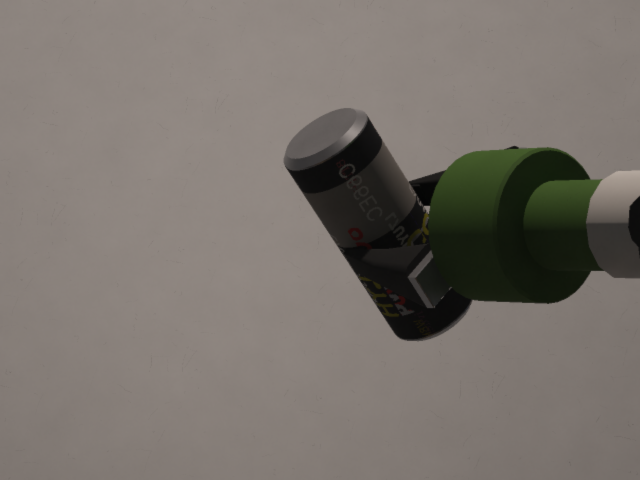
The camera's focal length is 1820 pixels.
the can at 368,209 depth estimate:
990 millimetres
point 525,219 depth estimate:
905 millimetres
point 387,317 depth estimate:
1034 millimetres
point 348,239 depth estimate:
1002 millimetres
